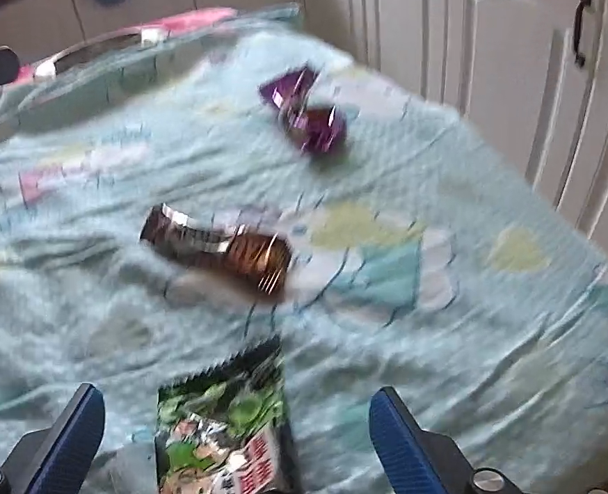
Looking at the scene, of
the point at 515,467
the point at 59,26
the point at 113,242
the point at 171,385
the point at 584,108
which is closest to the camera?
the point at 515,467

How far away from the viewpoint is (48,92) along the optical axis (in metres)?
0.37

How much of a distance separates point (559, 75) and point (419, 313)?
2.235 feet

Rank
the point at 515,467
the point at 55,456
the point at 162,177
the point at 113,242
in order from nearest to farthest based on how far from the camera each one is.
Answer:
the point at 55,456 → the point at 515,467 → the point at 113,242 → the point at 162,177

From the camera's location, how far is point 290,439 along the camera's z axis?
0.385 ft

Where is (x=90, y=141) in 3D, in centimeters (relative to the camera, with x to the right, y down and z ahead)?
(-16.8, -8.9, 30.6)

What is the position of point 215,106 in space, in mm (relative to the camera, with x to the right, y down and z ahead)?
(-69, -115, 328)

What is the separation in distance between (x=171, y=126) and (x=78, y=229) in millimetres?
124

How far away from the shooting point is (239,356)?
0.15 metres

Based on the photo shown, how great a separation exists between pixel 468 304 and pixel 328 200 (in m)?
0.10

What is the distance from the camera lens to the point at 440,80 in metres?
0.96

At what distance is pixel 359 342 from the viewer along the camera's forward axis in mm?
162

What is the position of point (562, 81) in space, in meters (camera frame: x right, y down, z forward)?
(0.459, -0.292, 0.605)

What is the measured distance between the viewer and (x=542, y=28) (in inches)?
23.47

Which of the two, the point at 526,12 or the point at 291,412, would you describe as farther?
the point at 526,12

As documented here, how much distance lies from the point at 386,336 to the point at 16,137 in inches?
14.31

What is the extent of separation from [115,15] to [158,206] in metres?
1.42

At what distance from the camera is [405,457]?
0.301ft

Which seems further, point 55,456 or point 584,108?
point 584,108

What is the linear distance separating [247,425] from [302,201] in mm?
134

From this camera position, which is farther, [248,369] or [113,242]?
[113,242]

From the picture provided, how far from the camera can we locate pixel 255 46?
428mm

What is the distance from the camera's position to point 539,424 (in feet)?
0.43
